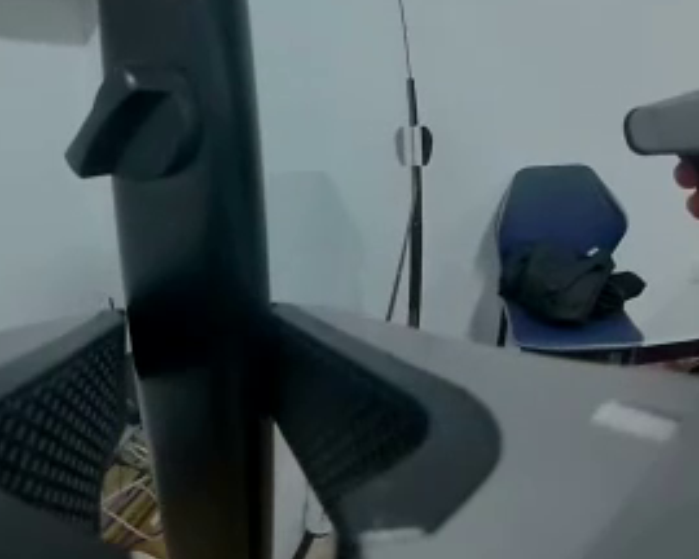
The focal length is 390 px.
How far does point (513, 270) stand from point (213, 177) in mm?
1438

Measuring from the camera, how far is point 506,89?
135.6 cm

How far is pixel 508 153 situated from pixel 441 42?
0.476 metres

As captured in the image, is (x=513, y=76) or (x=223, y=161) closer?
(x=223, y=161)

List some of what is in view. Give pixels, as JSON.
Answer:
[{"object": "little knob", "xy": [125, 128]}, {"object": "black post", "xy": [187, 244]}]

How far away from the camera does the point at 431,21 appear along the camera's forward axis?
1279 mm

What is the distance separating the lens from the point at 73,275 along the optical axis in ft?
2.807

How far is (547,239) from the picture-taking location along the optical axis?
4.403 feet

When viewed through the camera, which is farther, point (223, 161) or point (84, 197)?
point (84, 197)

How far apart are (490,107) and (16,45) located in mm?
1526

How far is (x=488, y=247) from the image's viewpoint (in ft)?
5.297

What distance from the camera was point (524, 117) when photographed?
4.570 ft

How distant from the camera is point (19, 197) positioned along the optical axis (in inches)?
25.31

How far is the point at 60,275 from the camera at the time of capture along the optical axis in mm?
811

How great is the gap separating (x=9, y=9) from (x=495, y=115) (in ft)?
5.162

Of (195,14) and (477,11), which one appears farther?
(477,11)

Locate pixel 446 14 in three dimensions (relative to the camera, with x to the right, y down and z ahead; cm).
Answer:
(42.3, -91.1, 126.1)

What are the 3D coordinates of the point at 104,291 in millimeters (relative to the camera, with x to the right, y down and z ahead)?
(-658, 74, 979)
